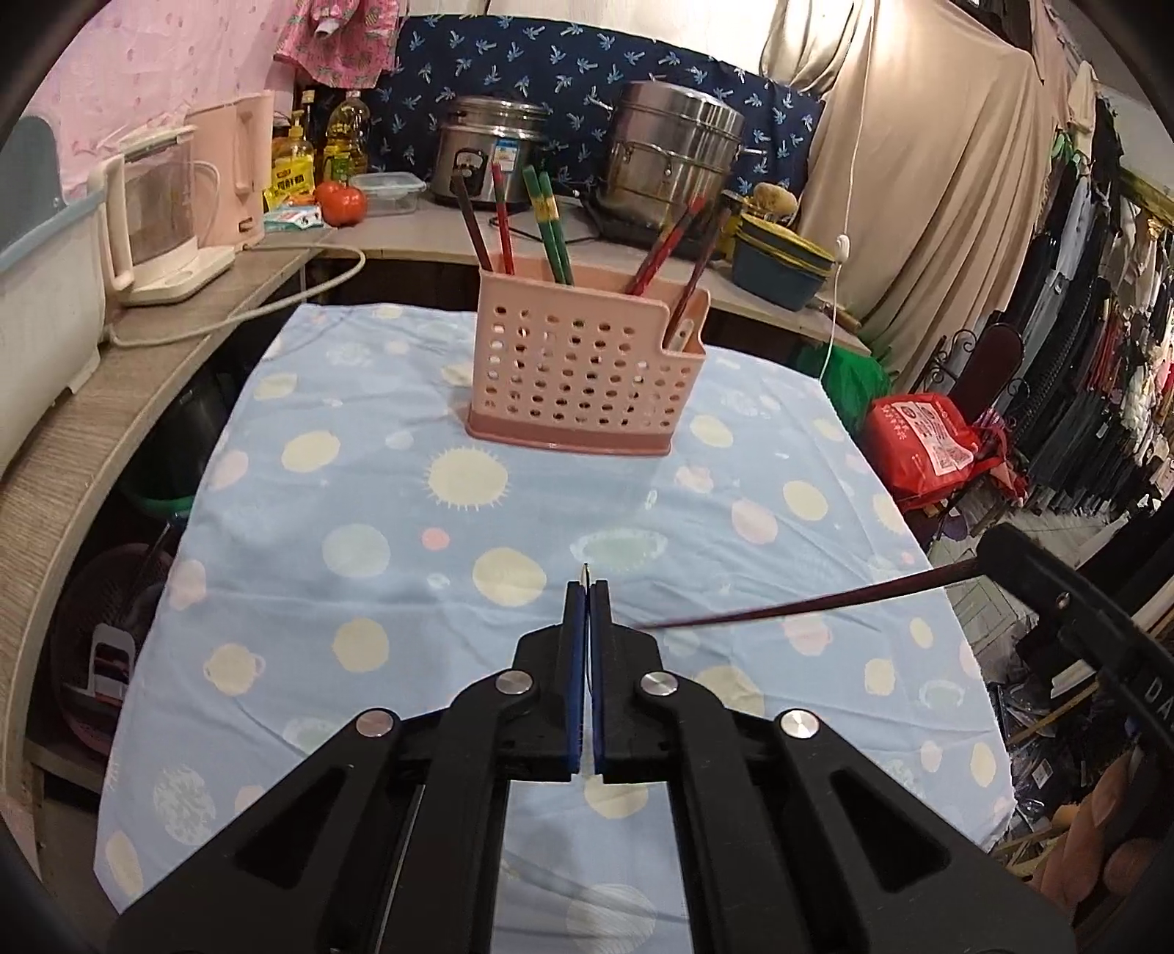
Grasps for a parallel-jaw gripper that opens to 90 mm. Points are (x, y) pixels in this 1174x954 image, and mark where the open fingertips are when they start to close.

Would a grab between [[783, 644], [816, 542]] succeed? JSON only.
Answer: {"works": false, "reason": "misses"}

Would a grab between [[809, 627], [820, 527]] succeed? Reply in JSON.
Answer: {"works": false, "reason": "finger_hits_object"}

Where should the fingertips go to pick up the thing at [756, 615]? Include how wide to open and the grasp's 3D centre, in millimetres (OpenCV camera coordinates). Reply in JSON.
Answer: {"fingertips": [[865, 688], [867, 531]], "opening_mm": 80, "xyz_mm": [108, 47, 144]}

